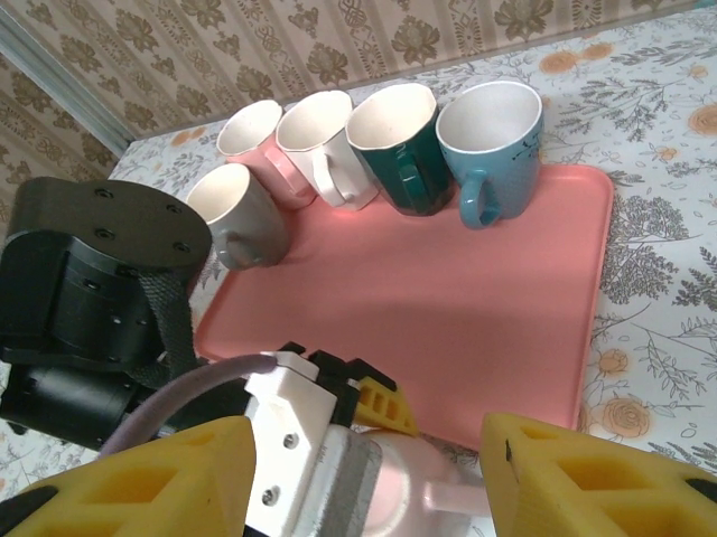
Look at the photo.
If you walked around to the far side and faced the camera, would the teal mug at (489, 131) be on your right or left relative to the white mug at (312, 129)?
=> left
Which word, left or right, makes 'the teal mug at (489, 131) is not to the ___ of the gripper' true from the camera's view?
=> left
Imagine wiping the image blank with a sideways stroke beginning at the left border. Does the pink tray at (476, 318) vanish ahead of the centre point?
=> no
